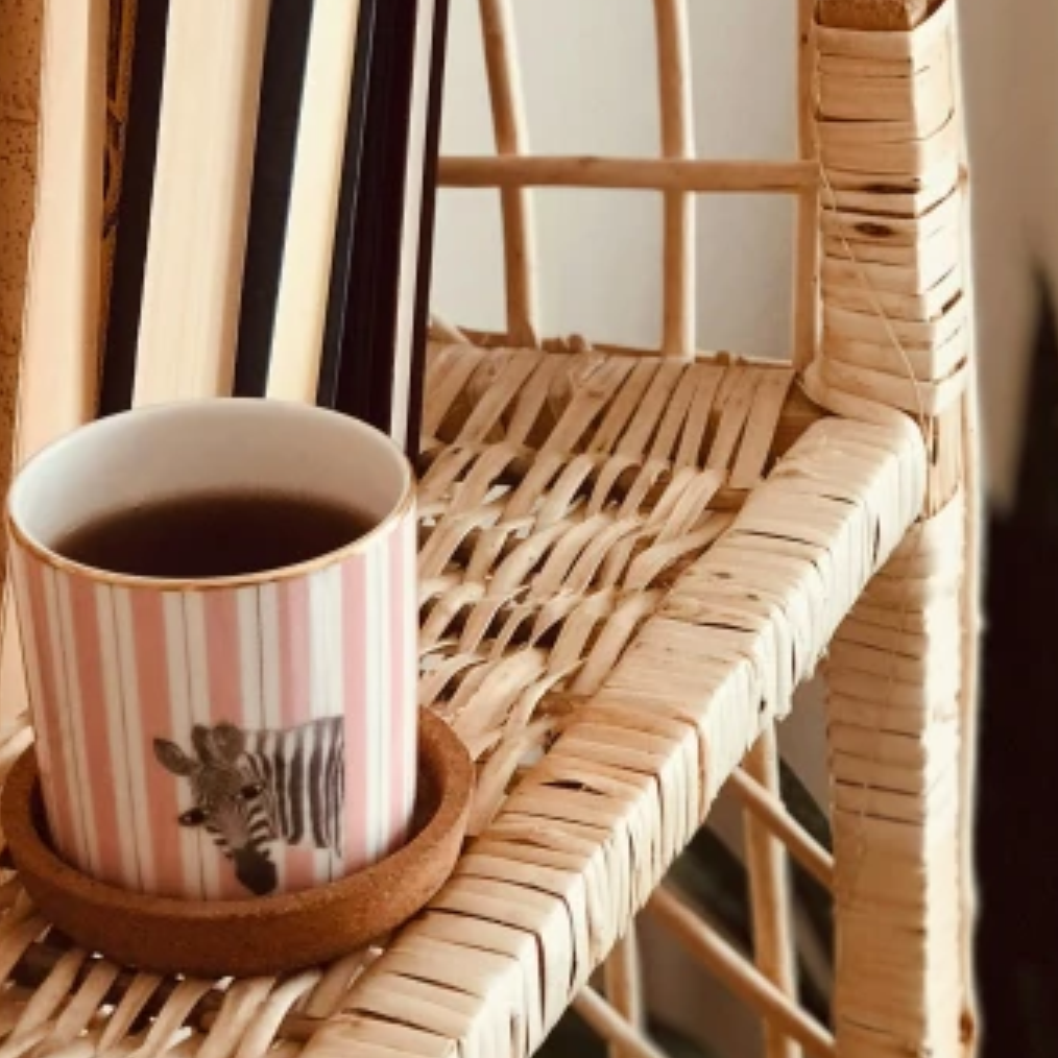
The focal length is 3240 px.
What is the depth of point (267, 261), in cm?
76.3
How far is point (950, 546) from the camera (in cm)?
88.7
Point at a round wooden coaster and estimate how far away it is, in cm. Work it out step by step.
Position in the image: (248, 918)
Endpoints: (42, 906), (455, 856)
Apparent size = √((455 - 42)² + (906 - 856)²) = 416 px
Physical size ≈ 8.5 cm
Depth = focal length · physical size / apparent size = 3240 · 8.5 / 416 = 66.2 cm
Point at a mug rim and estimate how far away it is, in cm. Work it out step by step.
Position in the image: (211, 577)
Endpoints: (4, 514), (414, 486)
Apparent size = √((414 - 4)² + (514 - 486)²) = 411 px
Physical size ≈ 8.4 cm
Depth = focal length · physical size / apparent size = 3240 · 8.4 / 411 = 66.2 cm
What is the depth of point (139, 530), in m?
0.694
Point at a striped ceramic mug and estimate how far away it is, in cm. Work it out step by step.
Position in the image: (211, 655)
Endpoints: (198, 405), (242, 893)
Apparent size = √((242 - 198)² + (893 - 405)²) = 490 px
Physical size ≈ 9.9 cm
Depth = focal length · physical size / apparent size = 3240 · 9.9 / 490 = 65.5 cm
